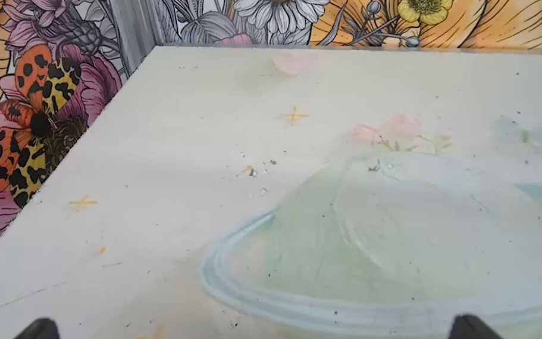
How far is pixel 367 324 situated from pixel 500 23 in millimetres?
372

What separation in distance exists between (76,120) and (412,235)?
1.203 ft

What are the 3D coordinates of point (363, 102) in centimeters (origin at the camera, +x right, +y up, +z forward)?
(8.9, 6.3, 38.6)

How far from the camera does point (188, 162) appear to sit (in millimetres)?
346

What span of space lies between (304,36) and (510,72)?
9.14 inches

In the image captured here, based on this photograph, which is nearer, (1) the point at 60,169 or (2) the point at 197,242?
(2) the point at 197,242

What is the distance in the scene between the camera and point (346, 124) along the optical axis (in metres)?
0.365

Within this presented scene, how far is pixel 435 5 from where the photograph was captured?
1.458 feet

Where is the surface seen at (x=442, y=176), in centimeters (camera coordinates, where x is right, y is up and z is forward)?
(13.1, -0.2, 31.5)

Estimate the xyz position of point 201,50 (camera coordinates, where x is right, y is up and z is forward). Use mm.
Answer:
(-88, 140, 483)

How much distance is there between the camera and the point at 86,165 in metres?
0.353

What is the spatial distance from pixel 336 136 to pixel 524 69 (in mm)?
214

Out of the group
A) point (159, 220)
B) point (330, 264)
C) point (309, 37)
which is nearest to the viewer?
point (330, 264)

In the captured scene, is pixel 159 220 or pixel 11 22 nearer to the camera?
pixel 159 220

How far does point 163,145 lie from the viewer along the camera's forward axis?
1.200ft

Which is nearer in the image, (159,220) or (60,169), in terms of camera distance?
(159,220)

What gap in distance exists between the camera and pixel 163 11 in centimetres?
51.7

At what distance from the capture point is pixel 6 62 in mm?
341

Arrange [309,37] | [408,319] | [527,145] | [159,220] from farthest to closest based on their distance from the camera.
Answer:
[309,37] → [527,145] → [159,220] → [408,319]

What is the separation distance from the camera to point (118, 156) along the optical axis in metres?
0.358

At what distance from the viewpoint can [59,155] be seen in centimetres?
42.5

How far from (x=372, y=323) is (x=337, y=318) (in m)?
0.019

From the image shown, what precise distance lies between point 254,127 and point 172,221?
0.379 ft
